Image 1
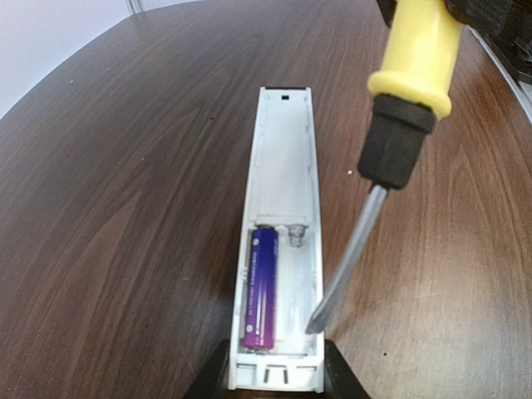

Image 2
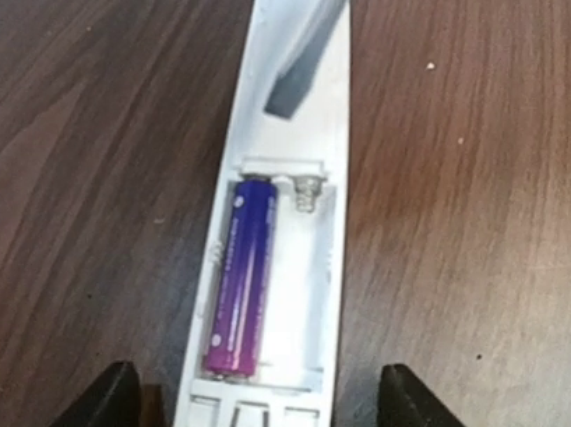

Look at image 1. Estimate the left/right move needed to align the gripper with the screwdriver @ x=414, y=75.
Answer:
Right 2.6 cm
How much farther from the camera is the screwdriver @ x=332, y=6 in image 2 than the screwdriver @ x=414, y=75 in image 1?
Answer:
2.7 cm
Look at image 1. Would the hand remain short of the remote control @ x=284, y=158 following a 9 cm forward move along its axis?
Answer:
No
